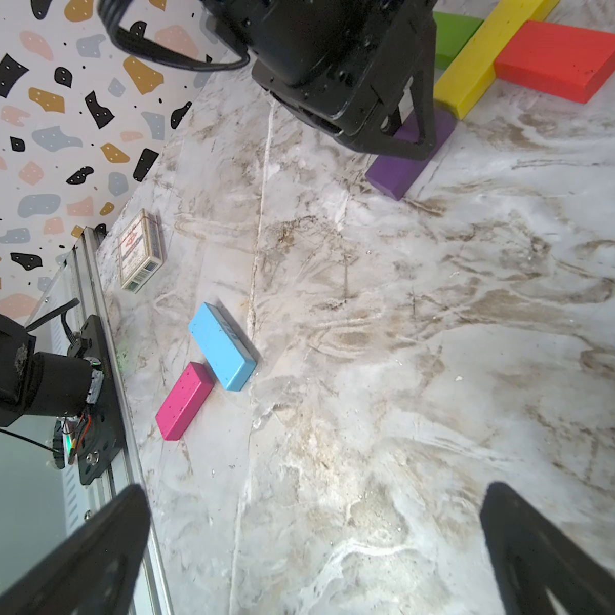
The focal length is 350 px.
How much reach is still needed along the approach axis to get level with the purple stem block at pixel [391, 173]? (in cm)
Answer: The forward distance from the fingertips along the tool axis to the purple stem block at pixel [391, 173] is 19.2 cm.
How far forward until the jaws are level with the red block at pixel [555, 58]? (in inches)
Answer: Moving straight along its axis, the tool tip reaches the level of the red block at pixel [555, 58] after 7.0 in.
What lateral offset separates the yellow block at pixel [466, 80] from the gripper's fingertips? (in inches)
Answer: Seen from the wrist camera, the yellow block at pixel [466, 80] is offset from the fingertips by 3.8 in right.
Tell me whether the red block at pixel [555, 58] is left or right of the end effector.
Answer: Measured against the claw, the red block at pixel [555, 58] lies right.
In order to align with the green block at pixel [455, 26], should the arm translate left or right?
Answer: Measured against the claw, the green block at pixel [455, 26] lies right.
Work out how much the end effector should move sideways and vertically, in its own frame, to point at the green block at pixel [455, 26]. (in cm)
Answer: The alignment correction needed for the green block at pixel [455, 26] in the end effector's frame is 9.8 cm right and 14.4 cm up.
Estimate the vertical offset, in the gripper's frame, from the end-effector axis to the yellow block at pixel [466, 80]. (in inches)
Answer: In gripper coordinates, the vertical correction needed to align with the yellow block at pixel [466, 80] is 4.3 in up.
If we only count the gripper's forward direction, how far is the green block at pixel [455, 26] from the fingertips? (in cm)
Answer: Only counting the approach direction, the green block at pixel [455, 26] is forward of the fingertip plane by 24.4 cm.
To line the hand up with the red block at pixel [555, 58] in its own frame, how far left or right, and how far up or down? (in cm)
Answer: The in-plane displacement from the gripper axis to the red block at pixel [555, 58] amounts to 13.6 cm right and 11.8 cm up.
